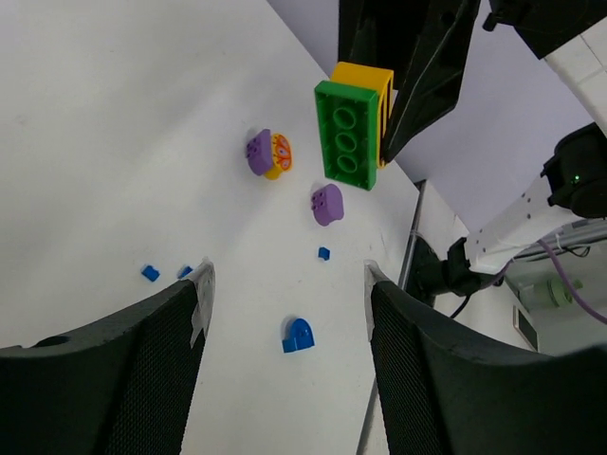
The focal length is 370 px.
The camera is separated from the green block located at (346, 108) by 18.1 cm.
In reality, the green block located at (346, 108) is 3.1 cm wide.
